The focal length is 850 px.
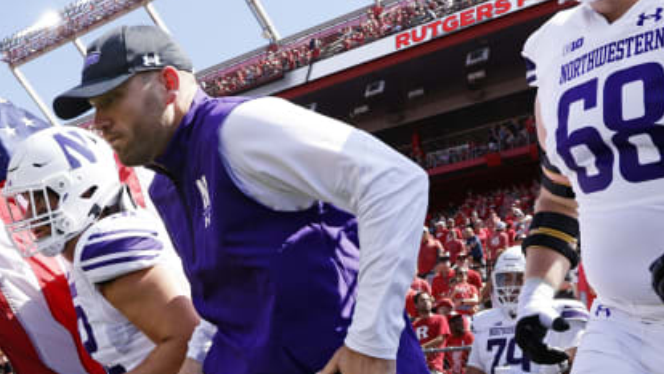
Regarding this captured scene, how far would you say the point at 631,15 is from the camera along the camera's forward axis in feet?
6.83

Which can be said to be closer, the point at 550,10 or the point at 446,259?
the point at 446,259

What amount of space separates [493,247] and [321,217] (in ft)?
41.3

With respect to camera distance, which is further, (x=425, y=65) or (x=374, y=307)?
(x=425, y=65)

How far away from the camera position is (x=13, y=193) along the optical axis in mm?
3396

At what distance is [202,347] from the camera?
2.47m

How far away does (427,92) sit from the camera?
26.2m

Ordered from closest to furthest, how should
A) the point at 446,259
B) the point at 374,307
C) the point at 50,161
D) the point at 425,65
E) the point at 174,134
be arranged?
1. the point at 374,307
2. the point at 174,134
3. the point at 50,161
4. the point at 446,259
5. the point at 425,65

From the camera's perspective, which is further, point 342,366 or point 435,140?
point 435,140

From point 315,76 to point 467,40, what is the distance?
519 centimetres

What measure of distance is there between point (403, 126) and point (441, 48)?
4.71 meters

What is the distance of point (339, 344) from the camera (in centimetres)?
204

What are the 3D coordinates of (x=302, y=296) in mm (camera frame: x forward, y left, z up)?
(2052, 71, -261)

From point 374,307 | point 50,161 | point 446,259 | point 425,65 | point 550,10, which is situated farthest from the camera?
point 425,65

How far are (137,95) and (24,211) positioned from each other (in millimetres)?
1384

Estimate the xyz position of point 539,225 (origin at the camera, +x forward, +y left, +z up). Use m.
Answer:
(2.58, -0.64, -0.12)

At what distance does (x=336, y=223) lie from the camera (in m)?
2.15

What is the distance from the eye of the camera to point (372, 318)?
1810mm

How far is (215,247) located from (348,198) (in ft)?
1.23

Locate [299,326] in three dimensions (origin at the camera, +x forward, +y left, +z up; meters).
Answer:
(2.05, 0.08, -0.33)

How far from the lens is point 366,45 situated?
24.5 metres

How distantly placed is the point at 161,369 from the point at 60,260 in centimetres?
303

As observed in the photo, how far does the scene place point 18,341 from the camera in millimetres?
5050
